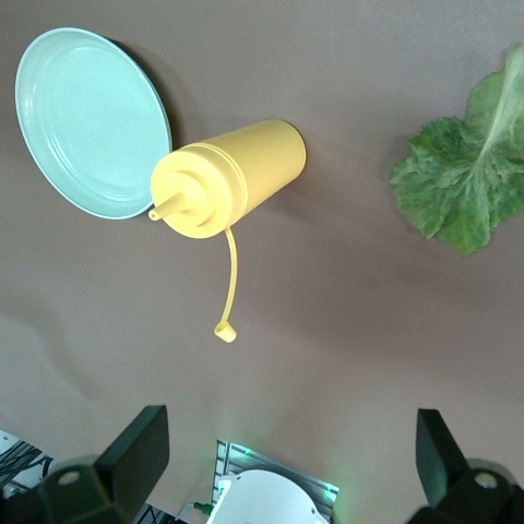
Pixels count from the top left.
<question>Which direction and how far sideways to align the fingertips with the yellow squeeze bottle, in inches? Tell me briefly.</question>
<answer>2.6 in to the left, approximately.</answer>
<question>Which way to the green lettuce leaf from the tool tip, left or right? Tell me briefly.</question>
<answer>Right, judging by the image.</answer>
<question>How much distance separates the camera from the yellow squeeze bottle, in inches? Tell me briefly.</question>
<answer>Looks like 10.8 in.</answer>
<question>Forward gap along the gripper's pointing direction between gripper tips and the green lettuce leaf, in inches? Tell me briefly.</question>
<answer>Close to 8.6 in.</answer>
